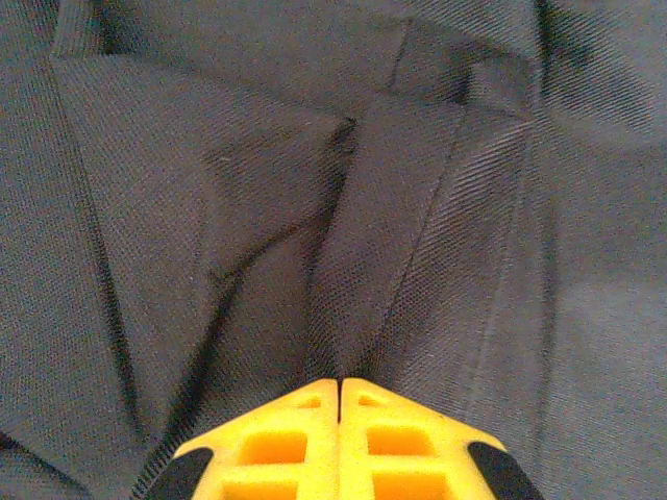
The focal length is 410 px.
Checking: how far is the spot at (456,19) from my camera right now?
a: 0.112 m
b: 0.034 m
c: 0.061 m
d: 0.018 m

a

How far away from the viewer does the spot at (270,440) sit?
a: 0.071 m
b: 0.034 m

a

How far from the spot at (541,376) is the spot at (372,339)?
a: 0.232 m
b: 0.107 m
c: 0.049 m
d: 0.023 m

c

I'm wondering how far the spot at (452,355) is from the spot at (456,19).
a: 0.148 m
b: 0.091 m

b

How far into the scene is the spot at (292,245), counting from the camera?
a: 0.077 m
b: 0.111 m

b

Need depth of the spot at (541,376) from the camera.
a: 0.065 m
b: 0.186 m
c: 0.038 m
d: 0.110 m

d

